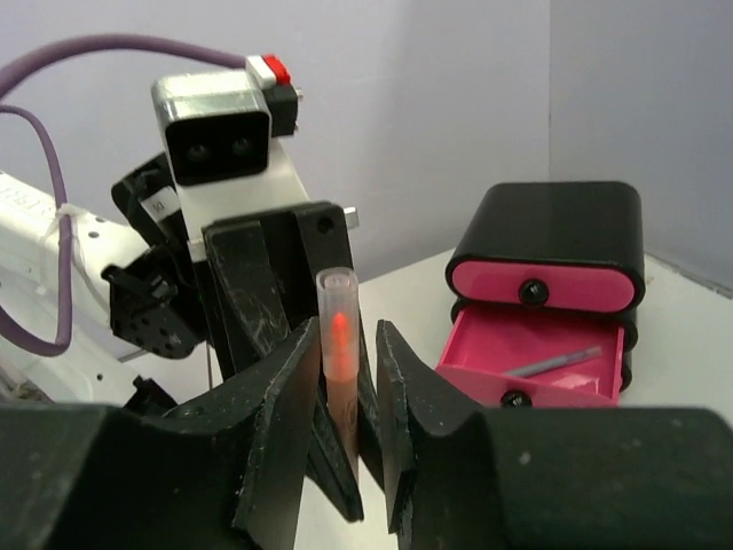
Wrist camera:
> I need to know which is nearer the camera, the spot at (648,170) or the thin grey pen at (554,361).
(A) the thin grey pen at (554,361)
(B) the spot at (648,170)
(A) the thin grey pen at (554,361)
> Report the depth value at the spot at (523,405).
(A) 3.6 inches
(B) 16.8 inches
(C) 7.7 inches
(B) 16.8 inches
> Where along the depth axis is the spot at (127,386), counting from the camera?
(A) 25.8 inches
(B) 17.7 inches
(B) 17.7 inches
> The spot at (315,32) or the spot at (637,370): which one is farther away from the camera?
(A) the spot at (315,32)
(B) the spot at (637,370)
(A) the spot at (315,32)
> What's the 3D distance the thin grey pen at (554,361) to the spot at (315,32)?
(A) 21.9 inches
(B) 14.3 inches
(A) 21.9 inches
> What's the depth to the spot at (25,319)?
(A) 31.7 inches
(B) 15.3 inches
(B) 15.3 inches
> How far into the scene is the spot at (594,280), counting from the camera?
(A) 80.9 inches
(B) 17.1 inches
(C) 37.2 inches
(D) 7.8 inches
(B) 17.1 inches
